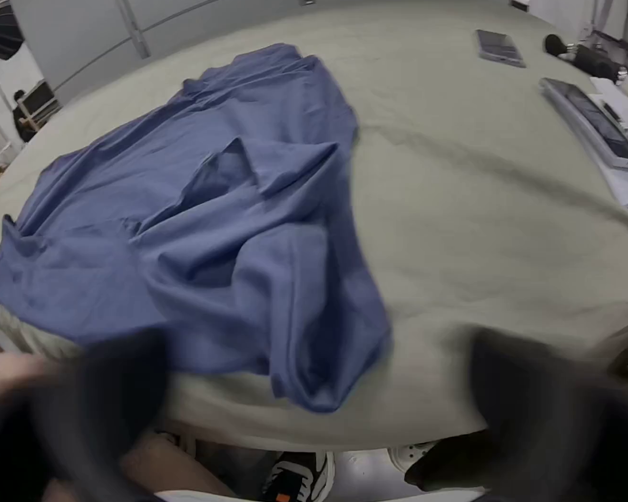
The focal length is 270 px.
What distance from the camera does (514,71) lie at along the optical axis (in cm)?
26.9

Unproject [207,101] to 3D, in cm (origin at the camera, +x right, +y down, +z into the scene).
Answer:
(-15.9, -21.3, 33.4)

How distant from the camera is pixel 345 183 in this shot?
21.8 centimetres

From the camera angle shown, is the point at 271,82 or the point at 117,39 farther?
the point at 117,39

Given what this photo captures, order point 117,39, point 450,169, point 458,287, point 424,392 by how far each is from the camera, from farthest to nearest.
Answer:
point 117,39
point 450,169
point 458,287
point 424,392

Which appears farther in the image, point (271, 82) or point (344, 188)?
point (271, 82)

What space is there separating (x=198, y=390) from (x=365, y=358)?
11.5cm

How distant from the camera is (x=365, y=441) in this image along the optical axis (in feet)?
0.43

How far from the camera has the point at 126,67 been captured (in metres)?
1.16

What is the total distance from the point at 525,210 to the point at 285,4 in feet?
4.92

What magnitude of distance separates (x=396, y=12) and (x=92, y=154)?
2.473ft

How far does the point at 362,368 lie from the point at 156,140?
0.38m

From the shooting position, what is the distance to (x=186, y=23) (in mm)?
1010

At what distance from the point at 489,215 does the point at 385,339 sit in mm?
122

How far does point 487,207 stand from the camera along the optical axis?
18.1 centimetres

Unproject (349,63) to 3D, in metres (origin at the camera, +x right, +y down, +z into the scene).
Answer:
(0.054, -0.278, 0.335)

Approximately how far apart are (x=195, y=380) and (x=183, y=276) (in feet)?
0.26

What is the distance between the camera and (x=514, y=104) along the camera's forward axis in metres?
0.23

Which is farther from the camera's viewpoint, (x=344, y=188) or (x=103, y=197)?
(x=103, y=197)

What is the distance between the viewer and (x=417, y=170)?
212 mm

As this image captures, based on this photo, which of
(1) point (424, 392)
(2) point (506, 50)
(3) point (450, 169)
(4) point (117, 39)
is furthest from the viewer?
(4) point (117, 39)

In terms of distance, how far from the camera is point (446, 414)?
0.413 ft

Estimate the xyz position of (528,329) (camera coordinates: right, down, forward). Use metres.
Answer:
(0.134, 0.056, 0.134)
